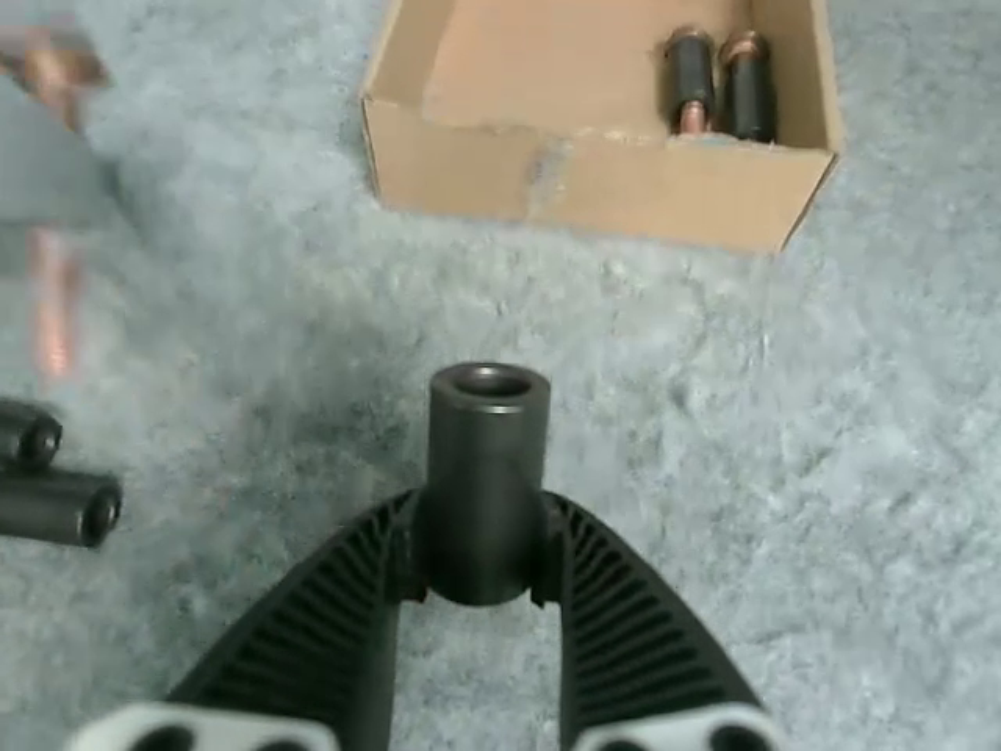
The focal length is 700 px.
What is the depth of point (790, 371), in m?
0.235
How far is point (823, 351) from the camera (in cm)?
23.9
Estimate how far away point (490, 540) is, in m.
0.100
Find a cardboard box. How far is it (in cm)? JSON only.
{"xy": [509, 108], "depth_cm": 29.0}
